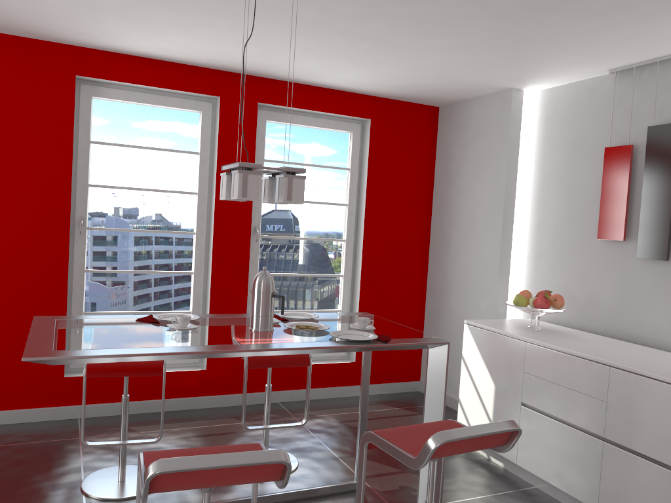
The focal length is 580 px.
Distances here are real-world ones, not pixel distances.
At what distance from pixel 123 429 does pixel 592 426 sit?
2515mm

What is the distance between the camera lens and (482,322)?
399 cm

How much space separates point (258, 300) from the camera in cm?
258

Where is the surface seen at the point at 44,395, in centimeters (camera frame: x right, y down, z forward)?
(-203, 100, 405)

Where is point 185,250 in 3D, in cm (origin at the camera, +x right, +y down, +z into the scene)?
(-117, -1, 450)

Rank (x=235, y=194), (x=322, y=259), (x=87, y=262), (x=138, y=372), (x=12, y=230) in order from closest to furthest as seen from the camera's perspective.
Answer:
(x=235, y=194) < (x=138, y=372) < (x=12, y=230) < (x=87, y=262) < (x=322, y=259)

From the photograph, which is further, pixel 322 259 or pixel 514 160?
pixel 322 259

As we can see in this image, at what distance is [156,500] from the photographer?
9.96ft

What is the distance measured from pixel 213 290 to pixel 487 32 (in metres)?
2.67

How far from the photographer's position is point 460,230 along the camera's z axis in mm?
4905

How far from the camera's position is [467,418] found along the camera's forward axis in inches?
157

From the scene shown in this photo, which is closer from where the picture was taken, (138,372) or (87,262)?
(138,372)

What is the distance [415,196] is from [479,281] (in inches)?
39.9

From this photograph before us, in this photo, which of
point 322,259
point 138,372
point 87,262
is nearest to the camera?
point 138,372

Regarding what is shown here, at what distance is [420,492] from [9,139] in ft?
11.0

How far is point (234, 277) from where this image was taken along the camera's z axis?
4.56 m

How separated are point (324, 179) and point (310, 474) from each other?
245 cm

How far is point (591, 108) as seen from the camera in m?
3.98

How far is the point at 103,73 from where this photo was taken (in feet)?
13.3

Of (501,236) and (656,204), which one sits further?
(501,236)

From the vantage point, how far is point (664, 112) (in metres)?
3.49

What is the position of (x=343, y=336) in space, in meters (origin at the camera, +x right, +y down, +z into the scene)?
(0.04, 0.38, 2.58)

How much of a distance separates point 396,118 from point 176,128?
1874 mm
